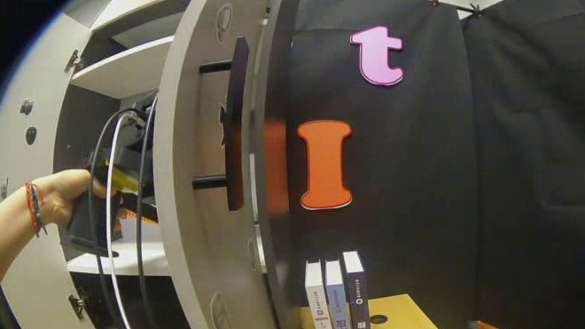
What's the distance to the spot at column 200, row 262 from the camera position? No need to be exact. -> approximately 194 millimetres
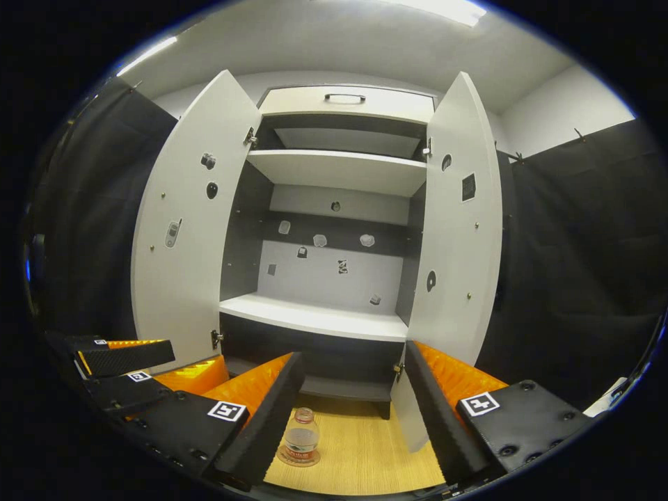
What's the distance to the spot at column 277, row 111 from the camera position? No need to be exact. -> approximately 528 millimetres
